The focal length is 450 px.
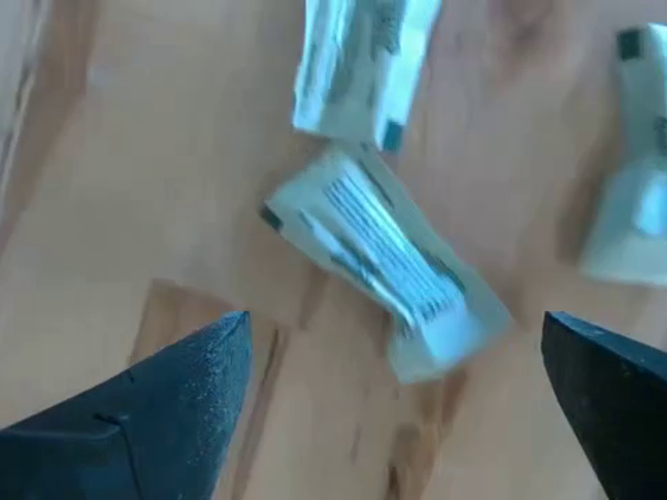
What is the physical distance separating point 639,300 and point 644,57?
61 mm

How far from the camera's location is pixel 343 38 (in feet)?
0.365

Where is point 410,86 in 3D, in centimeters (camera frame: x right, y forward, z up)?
(1.9, 11.0, 4.0)

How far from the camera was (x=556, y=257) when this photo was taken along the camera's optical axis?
11.4cm

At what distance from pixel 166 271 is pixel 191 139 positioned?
1.39 inches

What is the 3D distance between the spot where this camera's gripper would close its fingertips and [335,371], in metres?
0.025

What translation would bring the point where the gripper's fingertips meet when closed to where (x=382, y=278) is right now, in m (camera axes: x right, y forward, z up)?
(-0.004, 0.003, 0.012)

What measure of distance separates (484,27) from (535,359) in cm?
8.6

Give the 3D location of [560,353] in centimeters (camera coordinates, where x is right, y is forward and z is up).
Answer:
(5.0, 9.5, -2.3)

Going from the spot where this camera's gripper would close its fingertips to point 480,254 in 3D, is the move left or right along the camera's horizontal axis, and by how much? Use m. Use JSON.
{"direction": "right", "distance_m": 0.022}

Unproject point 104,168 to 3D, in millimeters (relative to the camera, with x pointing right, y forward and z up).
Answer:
(-60, 121, 21)

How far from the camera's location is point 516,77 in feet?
0.363

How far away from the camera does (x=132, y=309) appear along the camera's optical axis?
0.124 metres

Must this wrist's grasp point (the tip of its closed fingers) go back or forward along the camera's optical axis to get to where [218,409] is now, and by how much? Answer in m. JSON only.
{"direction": "back", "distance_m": 0.020}

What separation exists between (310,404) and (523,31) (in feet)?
0.365

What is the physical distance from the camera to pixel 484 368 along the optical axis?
0.387ft

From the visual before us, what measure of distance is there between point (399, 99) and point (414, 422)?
85 millimetres

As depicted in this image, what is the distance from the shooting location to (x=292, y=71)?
0.376 feet

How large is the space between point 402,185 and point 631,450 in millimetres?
74

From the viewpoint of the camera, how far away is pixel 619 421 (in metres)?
0.077

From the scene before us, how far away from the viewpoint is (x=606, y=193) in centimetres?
10.9

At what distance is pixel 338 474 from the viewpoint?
0.124m
